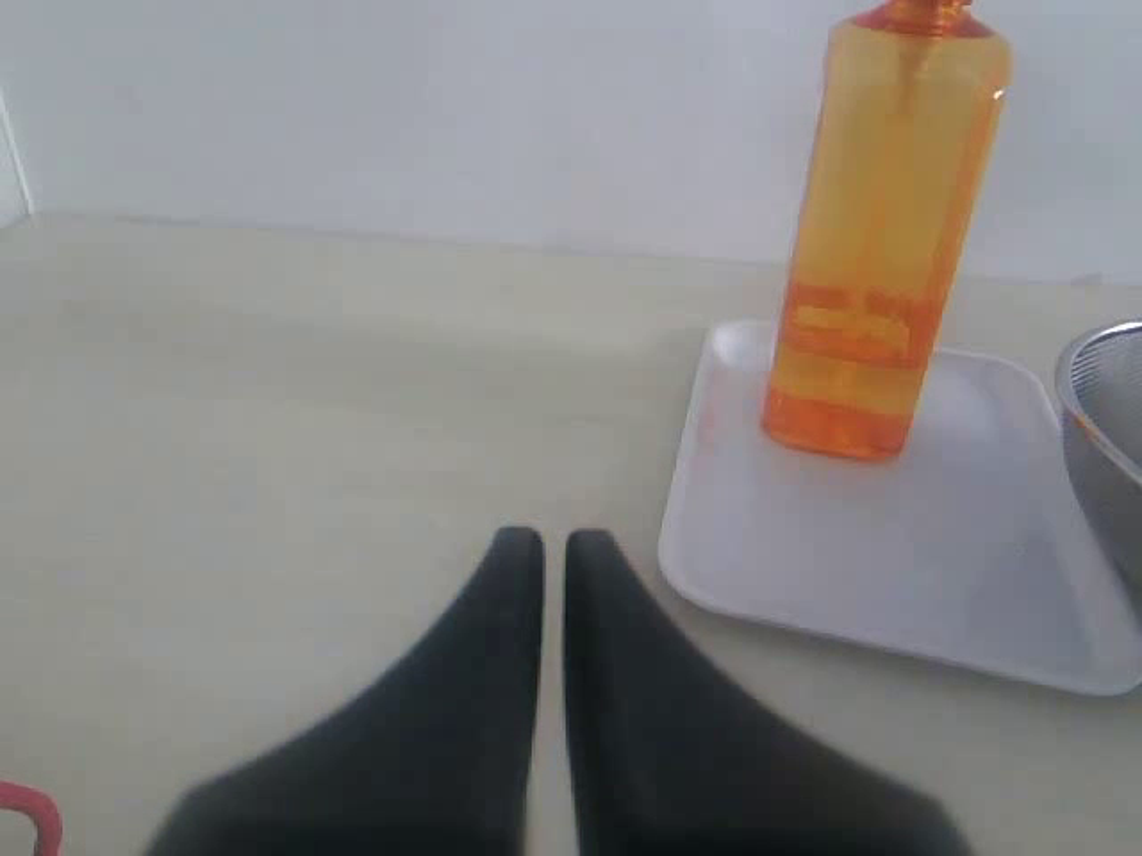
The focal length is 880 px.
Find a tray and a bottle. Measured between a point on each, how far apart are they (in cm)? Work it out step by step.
Tray: pixel (953, 553), depth ≈ 40.6 cm
Bottle: pixel (918, 72), depth ≈ 34.2 cm
Offset across the image ≈ 20.2 cm
Depth offset = 40.6 - 34.2 = 6.4 cm
Straight-line distance = √(offset across the image² + depth offset²) = √(20.2² + 6.4²) = 21.2 cm
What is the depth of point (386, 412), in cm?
48.1
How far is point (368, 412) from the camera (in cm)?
48.0
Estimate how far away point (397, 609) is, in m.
0.360
